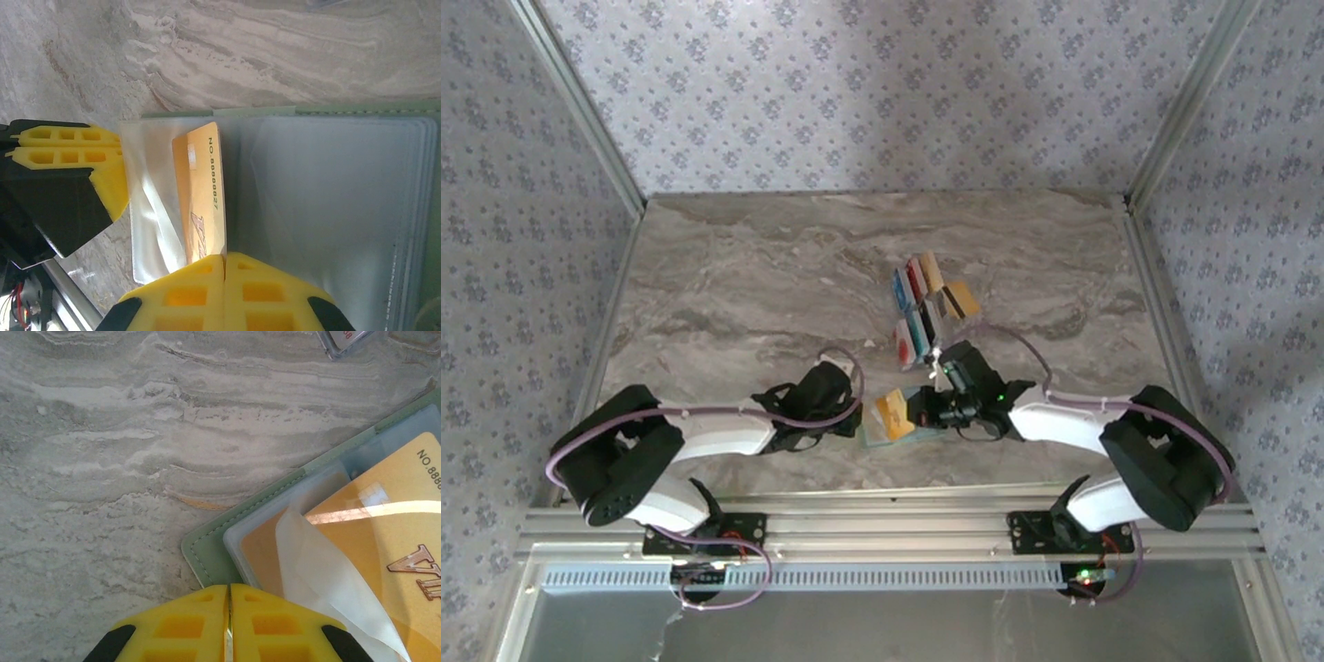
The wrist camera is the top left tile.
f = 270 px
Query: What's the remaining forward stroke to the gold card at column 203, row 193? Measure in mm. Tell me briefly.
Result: Something like 22 millimeters.
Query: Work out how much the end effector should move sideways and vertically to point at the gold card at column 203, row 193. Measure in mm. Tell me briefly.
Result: Roughly 8 millimeters left and 17 millimeters up.
